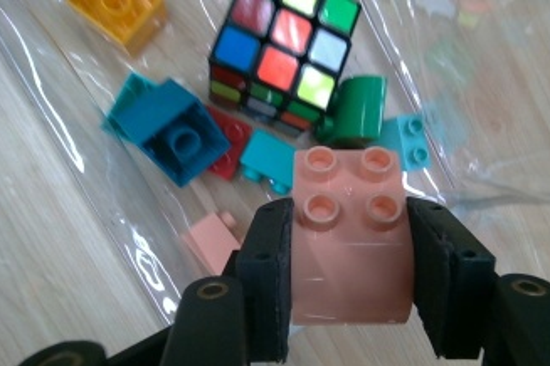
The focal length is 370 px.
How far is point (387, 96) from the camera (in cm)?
23.2
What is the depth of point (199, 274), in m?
0.202
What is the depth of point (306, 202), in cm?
9.2
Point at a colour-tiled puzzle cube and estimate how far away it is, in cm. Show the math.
Location: (283, 42)
Edge pixels: (224, 26), (340, 75)
Size in pixels = √((340 − 224)² + (75 − 26)²) = 126 px
Real size ≈ 5.3 cm
Depth = focal length × real size / size in pixels = 370 × 5.3 / 126 = 15.6 cm
